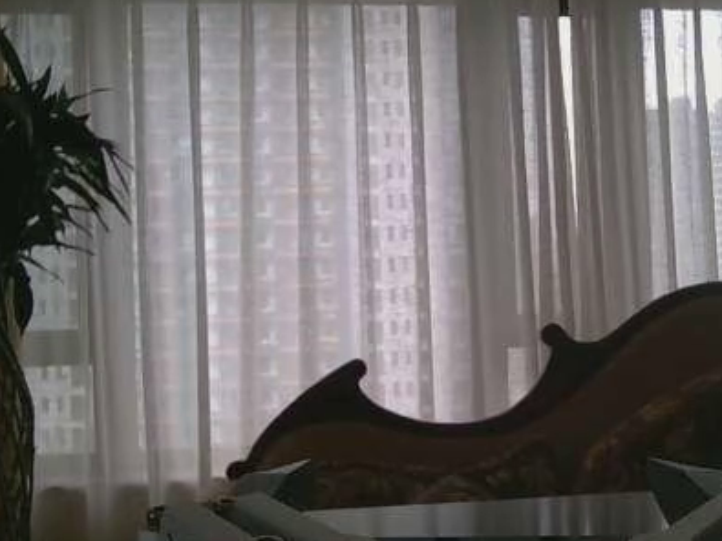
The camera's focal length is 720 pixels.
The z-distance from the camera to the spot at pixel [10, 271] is 186.7 centimetres.
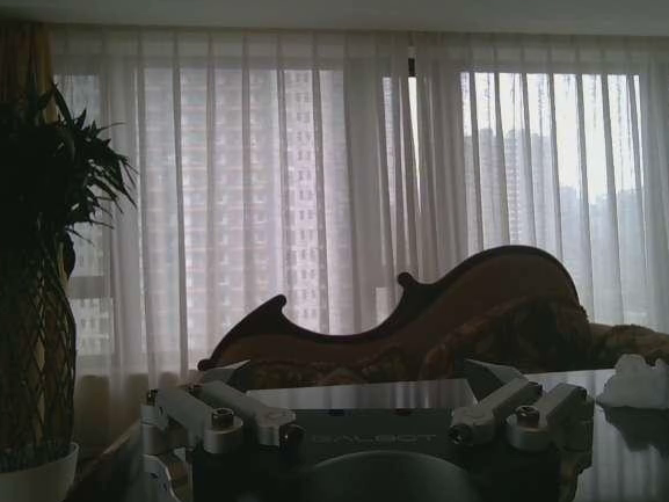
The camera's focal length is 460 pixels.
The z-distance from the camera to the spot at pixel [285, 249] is 251.3 centimetres.
